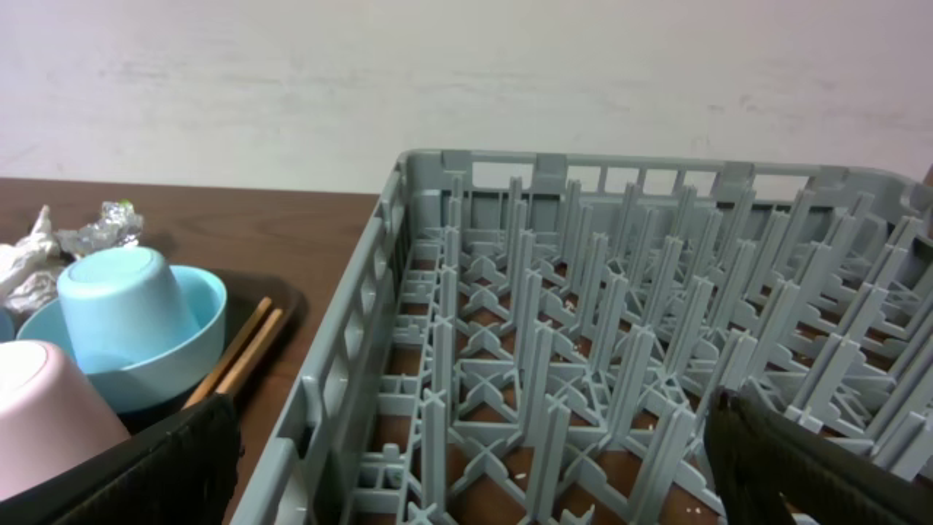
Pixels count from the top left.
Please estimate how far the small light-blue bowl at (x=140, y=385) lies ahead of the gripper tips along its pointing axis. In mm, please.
Approx. 150 millimeters.
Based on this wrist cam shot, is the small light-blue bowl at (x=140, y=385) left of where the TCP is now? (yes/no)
Yes.
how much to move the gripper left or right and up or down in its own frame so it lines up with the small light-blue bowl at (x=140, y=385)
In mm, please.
Left by 193 millimeters; down by 113 millimeters.
